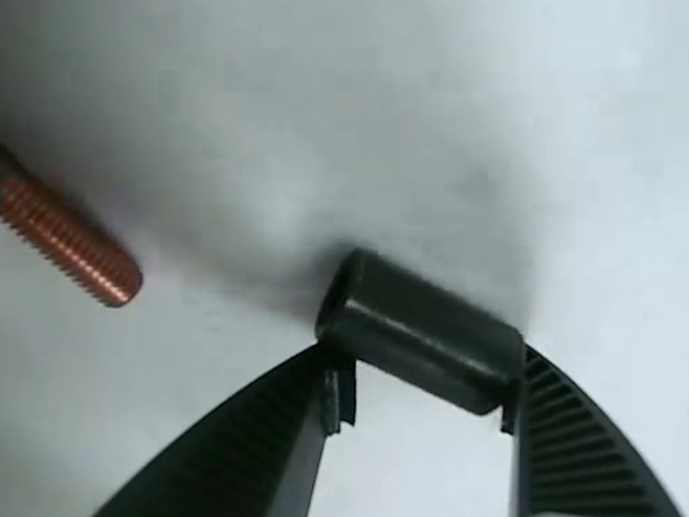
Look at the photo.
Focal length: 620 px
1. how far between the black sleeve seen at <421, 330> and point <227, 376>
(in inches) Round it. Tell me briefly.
2 inches or so.
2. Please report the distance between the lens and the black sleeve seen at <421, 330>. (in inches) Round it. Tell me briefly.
Maybe 4 inches.
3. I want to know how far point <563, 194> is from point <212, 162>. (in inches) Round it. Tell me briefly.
Close to 2 inches.
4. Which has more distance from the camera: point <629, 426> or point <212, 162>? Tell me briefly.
Point <629, 426>.
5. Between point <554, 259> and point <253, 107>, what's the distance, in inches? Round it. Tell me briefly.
The distance is about 2 inches.
